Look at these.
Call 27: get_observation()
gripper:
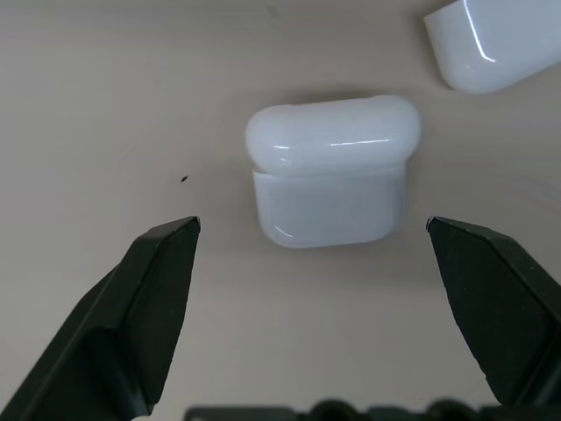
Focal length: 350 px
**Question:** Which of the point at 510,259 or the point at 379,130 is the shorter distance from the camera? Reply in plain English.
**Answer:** For the point at 510,259 versus the point at 379,130, closer to the camera is the point at 510,259.

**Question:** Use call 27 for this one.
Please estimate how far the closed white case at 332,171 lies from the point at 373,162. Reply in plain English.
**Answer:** In the real scene, the closed white case at 332,171 and the point at 373,162 are separated by 1.2 centimetres, point to point.

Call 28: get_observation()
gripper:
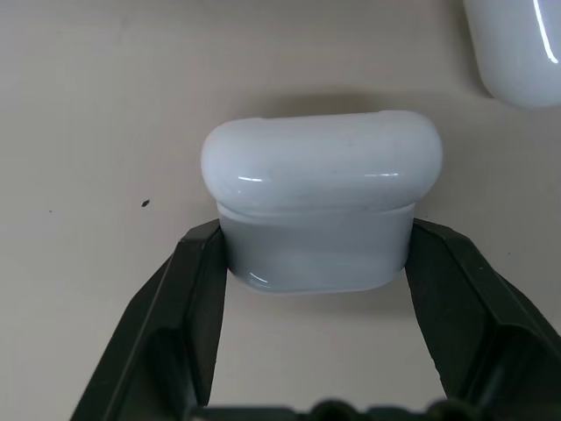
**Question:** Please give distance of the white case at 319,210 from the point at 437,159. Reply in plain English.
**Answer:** Between the white case at 319,210 and the point at 437,159, the distance is 2.7 centimetres.

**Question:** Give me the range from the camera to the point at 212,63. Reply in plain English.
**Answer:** The camera's distance to the point at 212,63 comes out to 8.5 centimetres.

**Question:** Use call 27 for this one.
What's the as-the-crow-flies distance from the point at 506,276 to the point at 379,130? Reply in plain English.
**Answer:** Going straight from the point at 506,276 to the point at 379,130 covers 5.0 centimetres.

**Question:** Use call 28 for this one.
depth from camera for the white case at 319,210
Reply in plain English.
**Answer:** The white case at 319,210 is at a depth of 7.7 centimetres.

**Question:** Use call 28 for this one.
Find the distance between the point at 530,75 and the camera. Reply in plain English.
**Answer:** The z-distance from the camera to the point at 530,75 is 6.9 centimetres.

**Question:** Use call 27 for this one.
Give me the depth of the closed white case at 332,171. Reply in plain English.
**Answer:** The closed white case at 332,171 is at a depth of 10.5 centimetres.

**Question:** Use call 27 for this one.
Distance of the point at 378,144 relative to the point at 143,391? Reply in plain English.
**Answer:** As the crow flies, the point at 143,391 to the point at 378,144 is 8.4 centimetres.

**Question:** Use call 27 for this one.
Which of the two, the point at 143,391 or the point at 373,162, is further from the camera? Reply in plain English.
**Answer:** Of the point at 143,391 and the point at 373,162, the one sitting further away is the point at 373,162.

